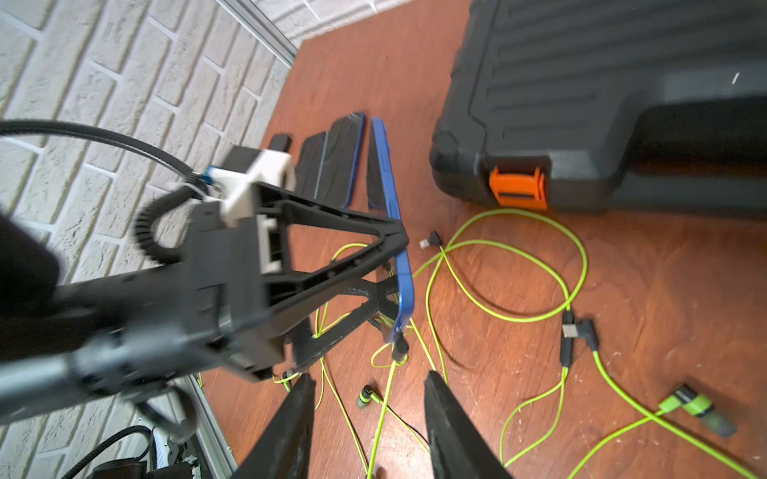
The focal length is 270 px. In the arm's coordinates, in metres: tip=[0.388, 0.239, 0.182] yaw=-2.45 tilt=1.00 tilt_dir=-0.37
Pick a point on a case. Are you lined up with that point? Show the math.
Case: at (582, 104)
Going straight down, the gripper lands at: (372, 388)
Error right in the picture ≈ 0.090 m
Error up in the picture ≈ 0.141 m
Picture right, in the arm's axes = (cos(yaw), sin(yaw)) = (cos(-2.45), sin(-2.45)) = (-0.770, -0.638)
Picture up, in the arm's axes = (-sin(yaw), cos(yaw)) = (0.638, -0.770)
Move = error right * picture right + error up * picture up = 0.090 * (-0.770, -0.638) + 0.141 * (0.638, -0.770) = (0.021, -0.166) m
Target = tip + move = (0.388, 0.239) + (0.021, -0.166) = (0.409, 0.073) m
Length of the move = sqrt(0.021^2 + (-0.166)^2) = 0.167 m
Lined up (within 0.02 m)? 0.167 >= 0.02, so no
